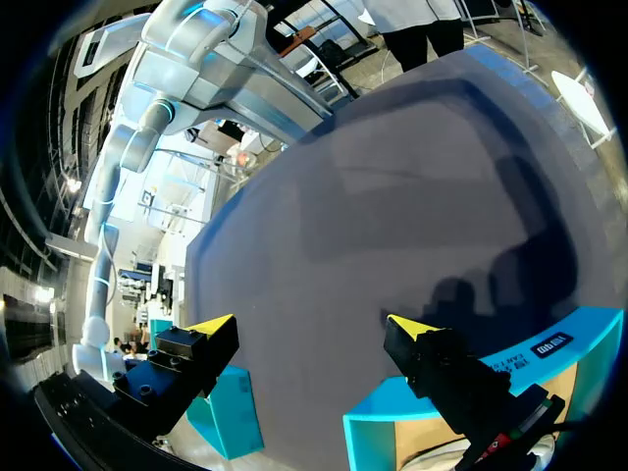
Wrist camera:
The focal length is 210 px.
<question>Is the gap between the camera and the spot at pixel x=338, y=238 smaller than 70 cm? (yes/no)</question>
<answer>yes</answer>
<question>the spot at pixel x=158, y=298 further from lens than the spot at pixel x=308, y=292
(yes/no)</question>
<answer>yes</answer>
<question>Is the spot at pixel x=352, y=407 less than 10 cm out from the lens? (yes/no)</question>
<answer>no</answer>
